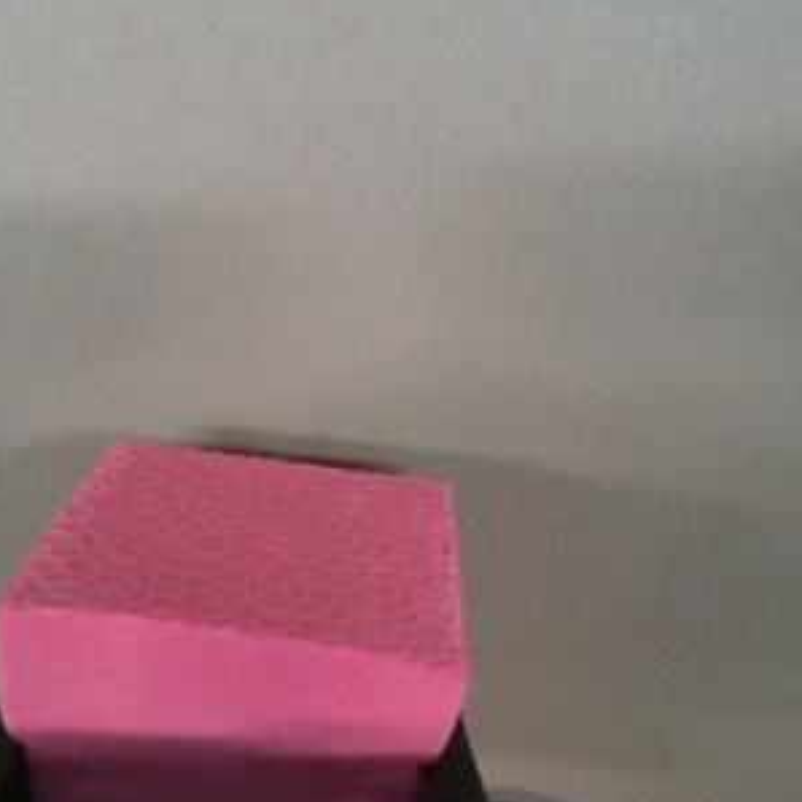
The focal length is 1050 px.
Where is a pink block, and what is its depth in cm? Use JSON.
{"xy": [230, 649], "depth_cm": 13.1}
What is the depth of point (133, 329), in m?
0.197
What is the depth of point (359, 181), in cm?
18.7
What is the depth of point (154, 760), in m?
0.136
